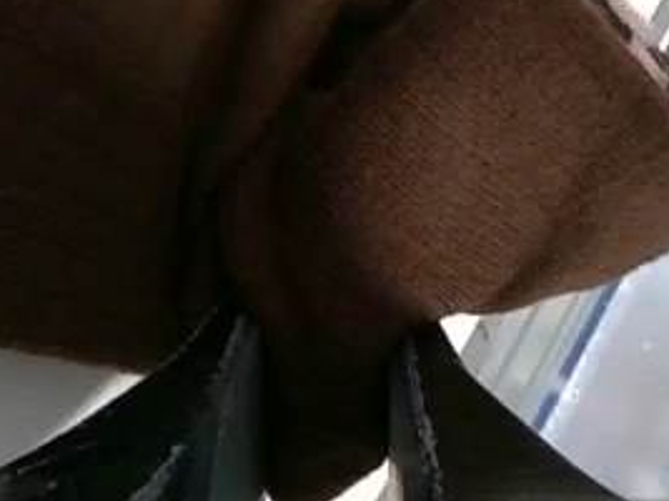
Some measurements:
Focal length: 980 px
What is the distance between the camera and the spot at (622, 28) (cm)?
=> 11.4cm
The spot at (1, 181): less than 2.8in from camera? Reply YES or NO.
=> NO
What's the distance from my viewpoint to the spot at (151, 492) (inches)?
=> 3.0in
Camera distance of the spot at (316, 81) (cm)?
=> 12.5cm
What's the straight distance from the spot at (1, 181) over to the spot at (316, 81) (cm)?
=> 4.1cm
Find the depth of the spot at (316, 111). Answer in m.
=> 0.120m
